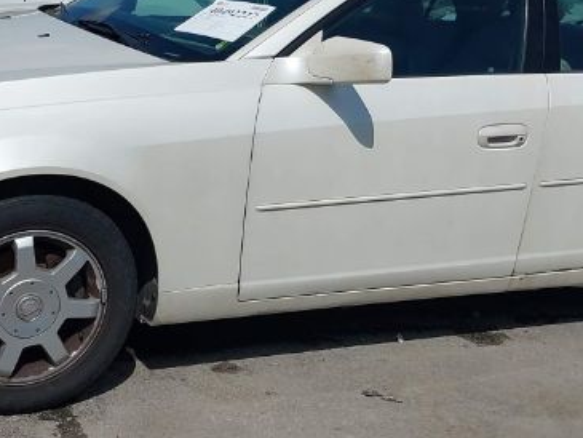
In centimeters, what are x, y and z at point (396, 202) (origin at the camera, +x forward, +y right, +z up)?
(446, 38, 6)

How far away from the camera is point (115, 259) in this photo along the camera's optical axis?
3.96m

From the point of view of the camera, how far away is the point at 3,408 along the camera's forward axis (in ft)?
12.9

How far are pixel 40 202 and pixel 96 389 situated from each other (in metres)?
0.79

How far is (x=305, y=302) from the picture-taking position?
4450 mm

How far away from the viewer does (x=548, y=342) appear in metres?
5.23

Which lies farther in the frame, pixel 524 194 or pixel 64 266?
pixel 524 194

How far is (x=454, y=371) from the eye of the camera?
15.7ft

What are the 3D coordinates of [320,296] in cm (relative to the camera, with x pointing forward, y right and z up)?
(446, 10, -28)

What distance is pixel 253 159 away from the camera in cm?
413

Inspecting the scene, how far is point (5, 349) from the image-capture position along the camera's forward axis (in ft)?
12.7

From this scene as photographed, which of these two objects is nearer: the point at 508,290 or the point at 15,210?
the point at 15,210

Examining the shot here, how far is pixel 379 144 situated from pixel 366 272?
1.58 ft

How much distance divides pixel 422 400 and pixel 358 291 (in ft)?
1.46

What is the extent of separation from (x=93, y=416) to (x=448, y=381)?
4.54 ft

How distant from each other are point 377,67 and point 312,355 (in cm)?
125

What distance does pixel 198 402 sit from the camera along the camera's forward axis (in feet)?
13.9

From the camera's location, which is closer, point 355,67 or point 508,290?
point 355,67

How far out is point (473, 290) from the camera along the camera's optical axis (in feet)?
15.9

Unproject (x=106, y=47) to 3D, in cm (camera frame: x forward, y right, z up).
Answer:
(441, -67, 62)

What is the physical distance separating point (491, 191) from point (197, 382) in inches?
51.8
